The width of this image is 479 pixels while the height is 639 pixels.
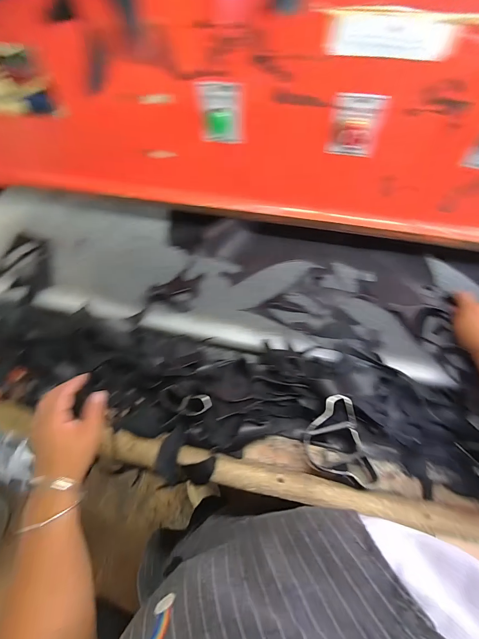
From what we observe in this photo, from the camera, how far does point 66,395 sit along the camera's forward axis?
0.399m

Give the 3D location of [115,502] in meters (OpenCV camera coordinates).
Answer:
(-0.494, 0.727, 1.205)

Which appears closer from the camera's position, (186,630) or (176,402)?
(186,630)

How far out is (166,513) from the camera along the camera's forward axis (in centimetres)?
118.9

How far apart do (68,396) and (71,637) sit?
0.793ft

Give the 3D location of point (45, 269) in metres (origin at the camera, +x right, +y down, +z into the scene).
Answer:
(-0.410, -0.105, 0.641)

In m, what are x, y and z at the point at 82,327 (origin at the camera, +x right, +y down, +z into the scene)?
(-0.297, 0.014, 0.573)

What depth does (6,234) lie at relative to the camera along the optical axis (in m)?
0.665

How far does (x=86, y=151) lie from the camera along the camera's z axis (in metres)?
0.595

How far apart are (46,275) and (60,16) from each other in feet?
1.386

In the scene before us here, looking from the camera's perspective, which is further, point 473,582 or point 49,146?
point 49,146

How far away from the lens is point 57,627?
296mm

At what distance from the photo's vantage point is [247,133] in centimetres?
60.8

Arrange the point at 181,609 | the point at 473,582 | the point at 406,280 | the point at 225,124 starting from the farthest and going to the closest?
the point at 406,280 > the point at 225,124 > the point at 181,609 > the point at 473,582

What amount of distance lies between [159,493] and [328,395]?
102.1 cm

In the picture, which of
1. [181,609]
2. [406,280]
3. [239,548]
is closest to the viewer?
[181,609]

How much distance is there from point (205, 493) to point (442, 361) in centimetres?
99.7

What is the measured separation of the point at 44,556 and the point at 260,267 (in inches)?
21.62

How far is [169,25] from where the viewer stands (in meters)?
0.401

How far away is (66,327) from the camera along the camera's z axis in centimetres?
57.2

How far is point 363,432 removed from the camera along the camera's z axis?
514mm

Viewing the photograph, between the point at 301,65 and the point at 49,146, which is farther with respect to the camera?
the point at 49,146

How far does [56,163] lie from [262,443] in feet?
2.311
